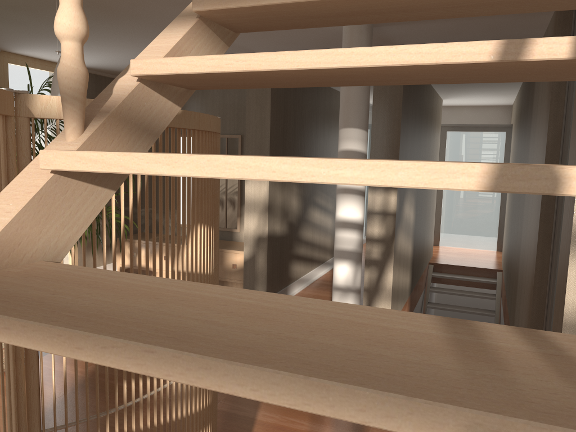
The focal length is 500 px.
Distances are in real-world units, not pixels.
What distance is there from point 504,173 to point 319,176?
0.20 meters

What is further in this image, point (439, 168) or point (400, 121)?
point (400, 121)

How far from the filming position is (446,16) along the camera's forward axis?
1.09 m

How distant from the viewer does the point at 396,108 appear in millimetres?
4191

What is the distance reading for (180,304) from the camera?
0.57 metres

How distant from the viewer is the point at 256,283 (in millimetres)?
4853

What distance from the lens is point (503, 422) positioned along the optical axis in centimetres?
34

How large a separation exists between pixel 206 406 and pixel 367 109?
2319mm

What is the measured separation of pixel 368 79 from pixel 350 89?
251 cm

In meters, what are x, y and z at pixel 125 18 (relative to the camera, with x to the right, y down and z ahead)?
(-1.09, -1.33, 3.35)

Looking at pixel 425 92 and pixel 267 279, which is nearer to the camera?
pixel 267 279

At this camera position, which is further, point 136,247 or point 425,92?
point 136,247

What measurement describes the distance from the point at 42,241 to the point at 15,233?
0.17 ft

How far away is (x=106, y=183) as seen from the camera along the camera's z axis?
892 millimetres

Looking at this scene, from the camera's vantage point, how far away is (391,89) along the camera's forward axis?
165 inches

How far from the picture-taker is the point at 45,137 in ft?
3.61

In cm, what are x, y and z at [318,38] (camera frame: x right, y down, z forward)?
(23, -134, 377)

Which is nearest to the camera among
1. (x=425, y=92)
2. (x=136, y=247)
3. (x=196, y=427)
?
(x=196, y=427)

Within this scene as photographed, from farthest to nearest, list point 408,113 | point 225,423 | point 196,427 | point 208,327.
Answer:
point 408,113
point 225,423
point 196,427
point 208,327

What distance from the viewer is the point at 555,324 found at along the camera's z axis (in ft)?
6.59

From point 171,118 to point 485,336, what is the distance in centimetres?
79

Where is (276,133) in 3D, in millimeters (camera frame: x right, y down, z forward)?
(-110, -795, 4777)

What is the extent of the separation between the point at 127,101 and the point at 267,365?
677 mm
